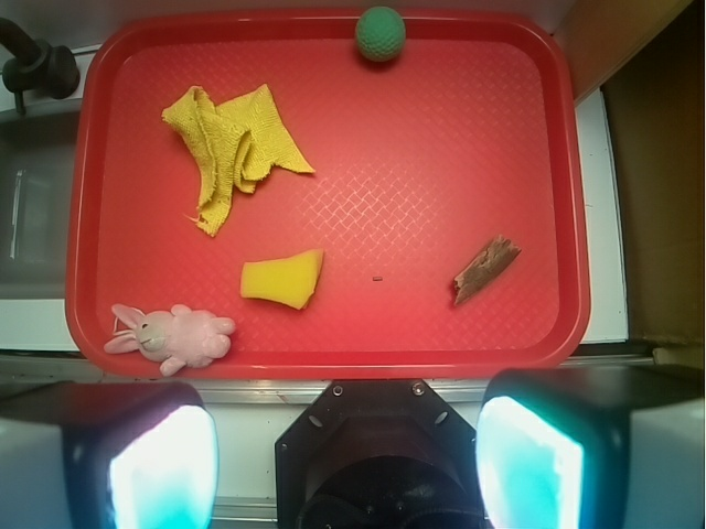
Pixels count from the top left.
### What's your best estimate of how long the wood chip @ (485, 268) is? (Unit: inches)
2.4 in

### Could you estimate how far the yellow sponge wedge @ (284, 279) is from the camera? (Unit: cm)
27.2 cm

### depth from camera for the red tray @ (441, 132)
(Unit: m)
0.292 m

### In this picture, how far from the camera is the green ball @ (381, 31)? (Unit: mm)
268 mm

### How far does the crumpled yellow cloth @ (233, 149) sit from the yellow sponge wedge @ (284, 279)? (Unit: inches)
4.1 in

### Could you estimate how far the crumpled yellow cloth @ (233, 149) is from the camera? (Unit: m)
0.272 m

